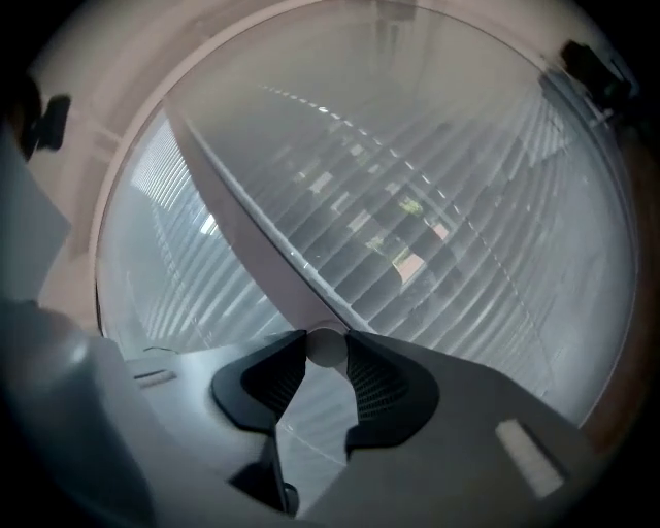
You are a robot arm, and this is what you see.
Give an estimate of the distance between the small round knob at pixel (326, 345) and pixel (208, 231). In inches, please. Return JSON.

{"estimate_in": 6.5}

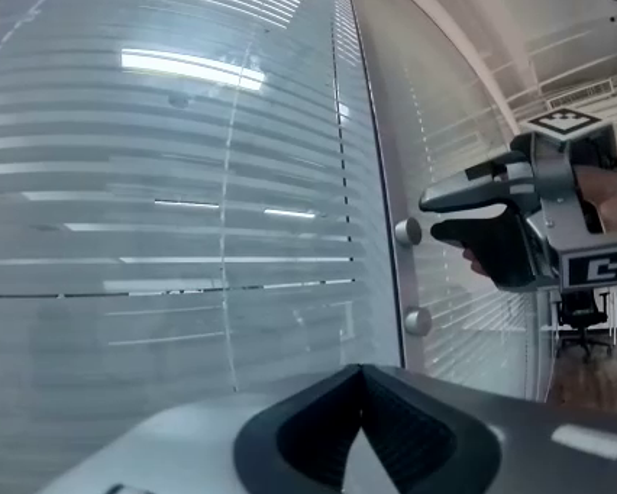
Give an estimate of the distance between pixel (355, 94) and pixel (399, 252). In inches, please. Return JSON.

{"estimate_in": 8.3}

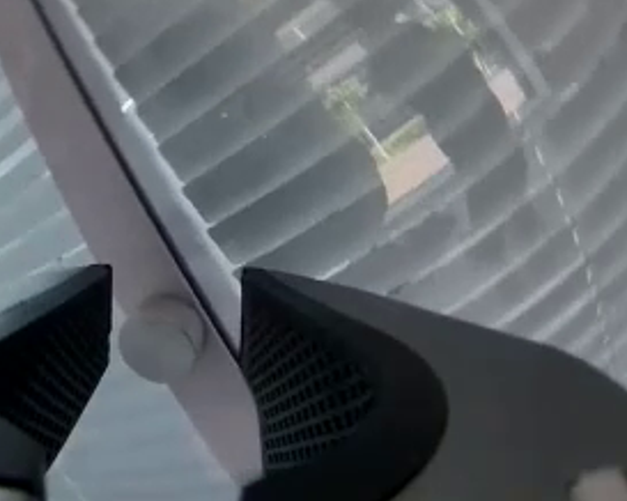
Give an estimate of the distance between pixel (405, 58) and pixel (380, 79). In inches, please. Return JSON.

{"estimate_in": 0.5}

